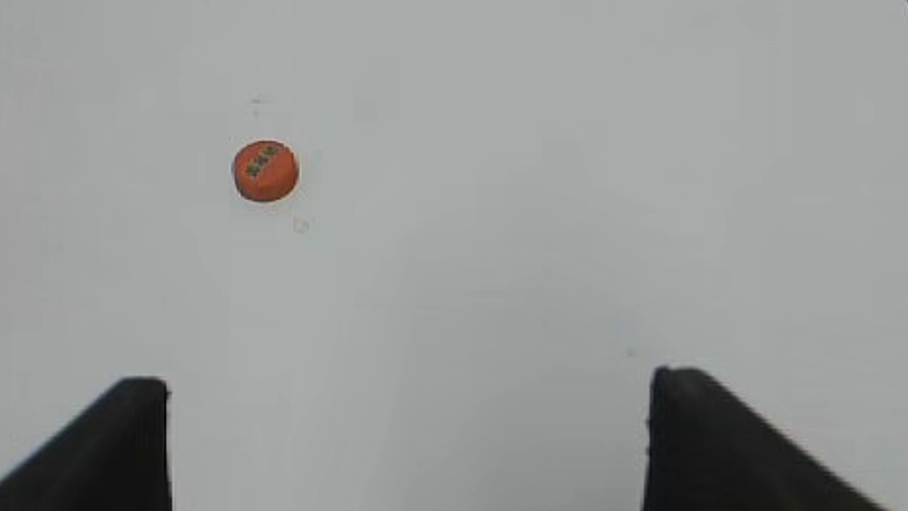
To grasp the small cap at column 267, row 171, the jaws have to slide left.
Measured from the camera, the small cap at column 267, row 171 is 42.7 cm away.
